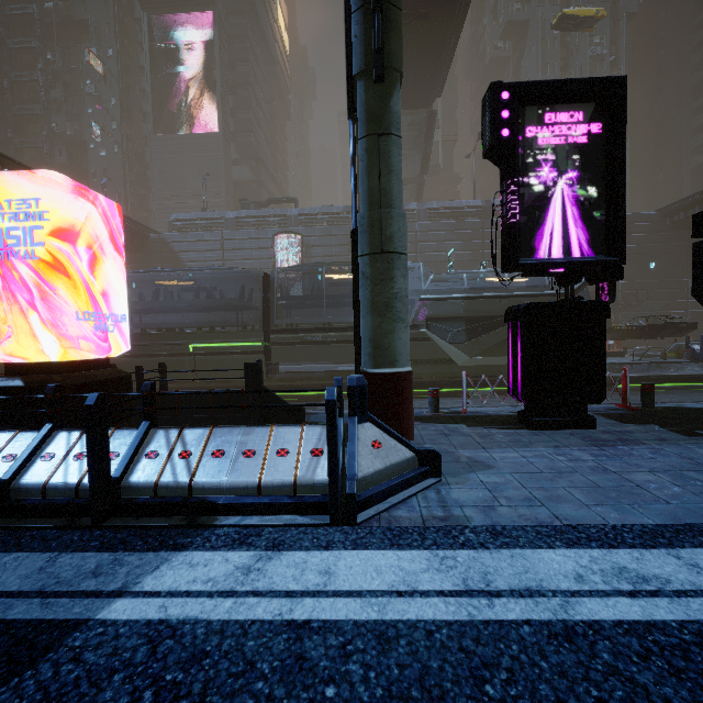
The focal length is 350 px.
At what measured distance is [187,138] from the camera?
43562mm

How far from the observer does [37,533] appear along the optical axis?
334 centimetres

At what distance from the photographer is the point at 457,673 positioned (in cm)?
184

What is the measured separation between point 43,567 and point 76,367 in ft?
12.7

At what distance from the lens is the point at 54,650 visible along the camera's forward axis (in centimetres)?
205

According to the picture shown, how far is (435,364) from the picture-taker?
15.6m

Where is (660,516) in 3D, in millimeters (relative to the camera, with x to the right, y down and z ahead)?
(2892, 1546, 3287)

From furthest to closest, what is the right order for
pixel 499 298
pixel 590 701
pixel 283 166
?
pixel 283 166 → pixel 499 298 → pixel 590 701

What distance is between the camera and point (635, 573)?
2537 mm

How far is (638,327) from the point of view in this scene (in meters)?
21.1

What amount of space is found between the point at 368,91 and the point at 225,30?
57.7m

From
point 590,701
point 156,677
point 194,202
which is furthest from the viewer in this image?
point 194,202

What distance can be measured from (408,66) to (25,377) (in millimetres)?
28873

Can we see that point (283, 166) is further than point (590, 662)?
Yes

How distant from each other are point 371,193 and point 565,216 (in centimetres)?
360

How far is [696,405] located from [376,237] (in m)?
8.19

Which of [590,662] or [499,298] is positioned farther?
[499,298]

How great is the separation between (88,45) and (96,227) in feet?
123

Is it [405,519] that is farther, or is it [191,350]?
[191,350]

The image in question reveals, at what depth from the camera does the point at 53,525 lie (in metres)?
3.40

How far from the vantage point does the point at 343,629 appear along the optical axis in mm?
2133

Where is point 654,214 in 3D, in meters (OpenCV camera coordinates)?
(26.88, -12.15, 31.22)

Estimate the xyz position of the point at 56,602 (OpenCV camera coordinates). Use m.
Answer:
(-2.04, 1.74, 2.43)
